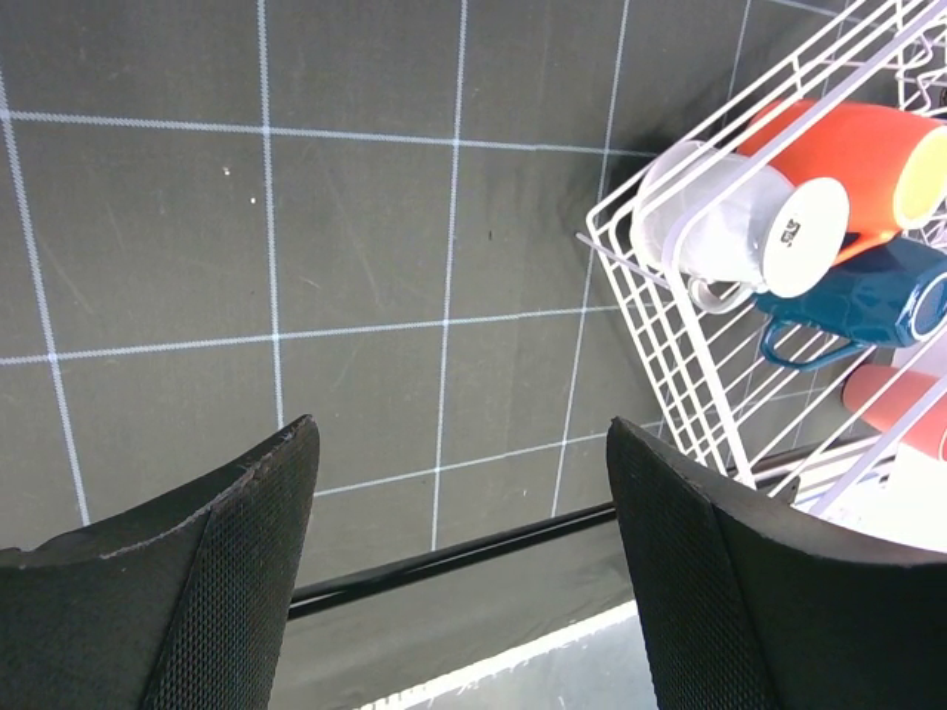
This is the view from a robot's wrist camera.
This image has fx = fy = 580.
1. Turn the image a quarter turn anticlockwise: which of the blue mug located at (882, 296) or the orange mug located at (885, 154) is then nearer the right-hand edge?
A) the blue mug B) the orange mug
A) the blue mug
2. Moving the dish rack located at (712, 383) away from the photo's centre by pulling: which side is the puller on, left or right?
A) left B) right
B) right
